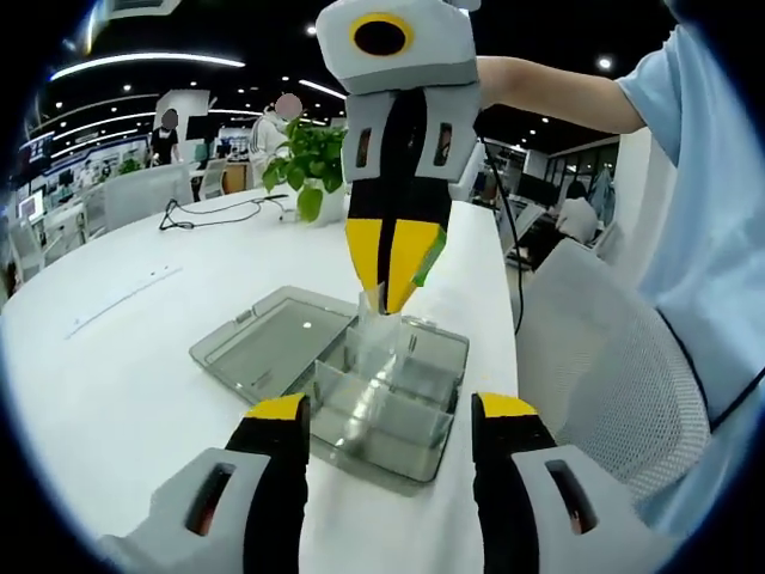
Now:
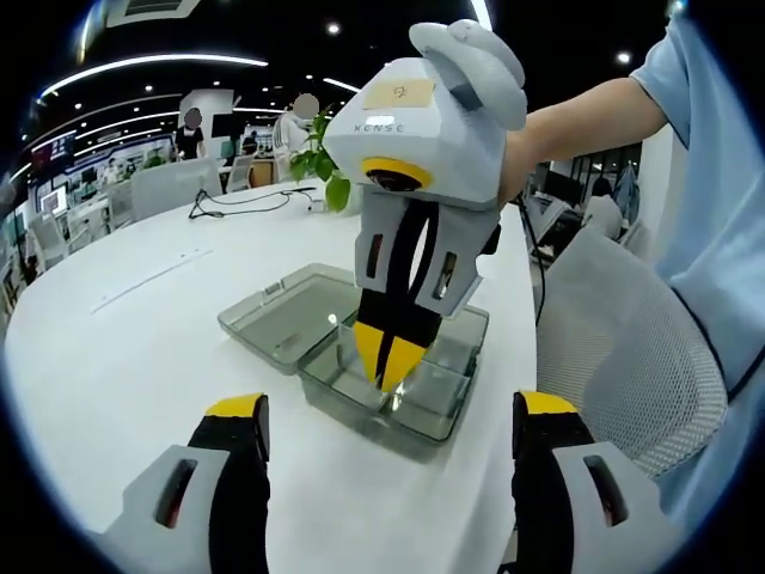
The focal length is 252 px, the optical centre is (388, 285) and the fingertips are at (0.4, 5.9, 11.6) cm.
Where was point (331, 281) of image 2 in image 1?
[303, 306]
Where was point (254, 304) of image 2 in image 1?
[225, 335]
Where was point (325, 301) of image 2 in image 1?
[298, 330]
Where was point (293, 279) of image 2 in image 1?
[265, 304]
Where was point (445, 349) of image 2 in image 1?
[424, 376]
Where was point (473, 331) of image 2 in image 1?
[453, 358]
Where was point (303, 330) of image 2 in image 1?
[273, 366]
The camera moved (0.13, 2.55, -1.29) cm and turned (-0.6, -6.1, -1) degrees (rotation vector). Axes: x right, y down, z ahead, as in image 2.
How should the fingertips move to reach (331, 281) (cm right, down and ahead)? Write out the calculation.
Match in image 1: (303, 306)
Lens distortion: small
Without the rotation = (303, 306) rotated by (0.6, 6.1, 1) degrees = (332, 302)
Shift in y = 302 - 281 = 21 px
Pixels from centre = 302 - 285 = 17 px
Depth = (focal length * move down - pixels from centre * move ahead) / shift = (252 * 2.55 - 17 * (-1.29)) / 21 = (642.6 - (-21.93)) / 21 = 664.53 / 21 = 31.6 cm
Right of the camera = (x - centre x) * depth / focal length = (331 - 388) * 31.6 / 252 = -7.1 cm
Down from the camera = (y - centre y) * depth / focal length = (281 - 285) * 31.6 / 252 = -0.5 cm
From the fingertips = (right, down, depth) - fingertips = (-7.1, -0.5, 31.6) - (0.4, 5.9, 11.6) = (-7.5, -6.4, 20.0) cm
Between the fingers? no
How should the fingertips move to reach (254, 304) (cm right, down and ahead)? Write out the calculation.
Match in image 1: (225, 335)
Lens distortion: too large to triangulate
Depth ~ 24.4 cm
Right of the camera ~ -14.6 cm
Down from the camera ~ 2.0 cm
From the fingertips = (right, down, depth) - fingertips = (-14.6, 2.0, 24.4) - (0.4, 5.9, 11.6) = (-15.0, -3.9, 12.8) cm
Between the fingers? no
